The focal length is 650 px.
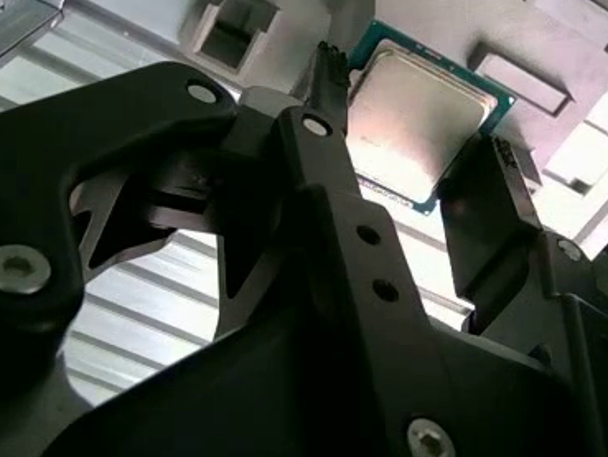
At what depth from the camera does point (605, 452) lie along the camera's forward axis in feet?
0.24

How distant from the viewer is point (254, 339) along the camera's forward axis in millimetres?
76

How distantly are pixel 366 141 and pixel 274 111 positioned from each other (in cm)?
3.4

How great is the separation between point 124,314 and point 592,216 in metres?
0.33

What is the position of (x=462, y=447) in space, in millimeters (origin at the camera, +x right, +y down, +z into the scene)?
(16, 22, 66)

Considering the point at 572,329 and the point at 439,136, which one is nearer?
the point at 572,329

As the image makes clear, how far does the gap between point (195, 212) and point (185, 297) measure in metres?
0.37

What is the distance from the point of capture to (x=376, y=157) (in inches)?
5.94

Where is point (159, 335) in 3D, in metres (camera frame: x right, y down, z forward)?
(-0.104, 0.077, 0.491)

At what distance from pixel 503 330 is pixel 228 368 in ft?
0.20

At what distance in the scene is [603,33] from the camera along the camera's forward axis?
31.7 cm

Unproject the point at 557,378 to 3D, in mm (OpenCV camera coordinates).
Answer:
(35, 21, 89)

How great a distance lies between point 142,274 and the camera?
45.9cm

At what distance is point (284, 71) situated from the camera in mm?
355

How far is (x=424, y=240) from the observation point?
0.42 m

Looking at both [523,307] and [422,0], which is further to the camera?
[422,0]

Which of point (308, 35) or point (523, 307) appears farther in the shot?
point (308, 35)

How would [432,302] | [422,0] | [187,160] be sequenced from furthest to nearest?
[432,302] > [422,0] > [187,160]

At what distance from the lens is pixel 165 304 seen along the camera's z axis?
0.47 m

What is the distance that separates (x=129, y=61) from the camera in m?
0.37

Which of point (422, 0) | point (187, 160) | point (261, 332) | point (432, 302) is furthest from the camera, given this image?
point (432, 302)

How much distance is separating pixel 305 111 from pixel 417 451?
0.219ft

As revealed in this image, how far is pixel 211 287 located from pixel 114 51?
0.17 m
